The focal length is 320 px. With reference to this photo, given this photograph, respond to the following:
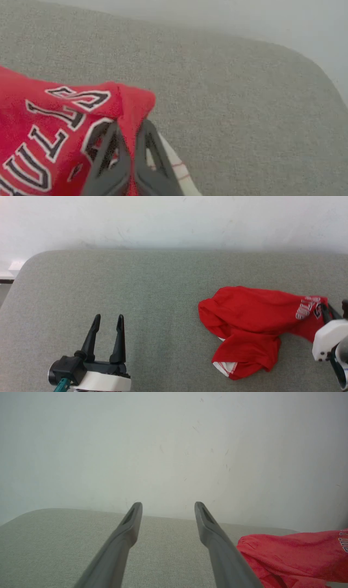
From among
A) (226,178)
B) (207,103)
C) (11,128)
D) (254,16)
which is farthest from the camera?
(254,16)

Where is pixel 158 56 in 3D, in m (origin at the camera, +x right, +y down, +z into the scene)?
(-0.018, -0.046, 0.359)

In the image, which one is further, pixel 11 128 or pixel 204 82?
pixel 204 82

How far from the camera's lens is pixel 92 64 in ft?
1.045

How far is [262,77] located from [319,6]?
0.685 feet

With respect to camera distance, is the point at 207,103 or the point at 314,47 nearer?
the point at 207,103

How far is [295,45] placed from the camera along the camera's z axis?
57.9 cm

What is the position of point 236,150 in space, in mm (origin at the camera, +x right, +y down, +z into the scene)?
(56, 48, 304)

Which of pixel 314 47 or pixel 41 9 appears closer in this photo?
pixel 41 9

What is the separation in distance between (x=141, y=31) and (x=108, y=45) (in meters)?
0.055

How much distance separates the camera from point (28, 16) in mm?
343

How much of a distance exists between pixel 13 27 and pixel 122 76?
0.426 feet

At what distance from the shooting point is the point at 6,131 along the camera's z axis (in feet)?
0.416

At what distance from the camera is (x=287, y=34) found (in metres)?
0.560

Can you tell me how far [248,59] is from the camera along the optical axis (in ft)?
1.352

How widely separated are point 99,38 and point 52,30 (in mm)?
53

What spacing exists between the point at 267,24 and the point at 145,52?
0.881 feet

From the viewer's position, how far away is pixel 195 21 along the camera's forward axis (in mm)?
529

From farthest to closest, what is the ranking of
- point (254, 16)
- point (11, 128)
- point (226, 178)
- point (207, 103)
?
1. point (254, 16)
2. point (207, 103)
3. point (226, 178)
4. point (11, 128)

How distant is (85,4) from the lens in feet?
1.611

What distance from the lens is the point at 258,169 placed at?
29.8 centimetres

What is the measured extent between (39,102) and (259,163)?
23.1 centimetres

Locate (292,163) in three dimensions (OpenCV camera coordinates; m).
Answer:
(0.108, 0.060, 0.316)
